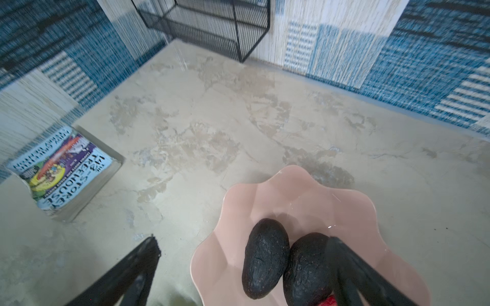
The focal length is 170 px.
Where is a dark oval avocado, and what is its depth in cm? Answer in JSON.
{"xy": [268, 244], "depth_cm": 21.4}
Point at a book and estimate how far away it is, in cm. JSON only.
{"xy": [65, 165], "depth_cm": 35.3}
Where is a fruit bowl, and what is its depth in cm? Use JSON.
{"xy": [310, 207], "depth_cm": 26.1}
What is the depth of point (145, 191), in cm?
33.5
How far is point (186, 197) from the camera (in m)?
0.320
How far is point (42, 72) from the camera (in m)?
0.417
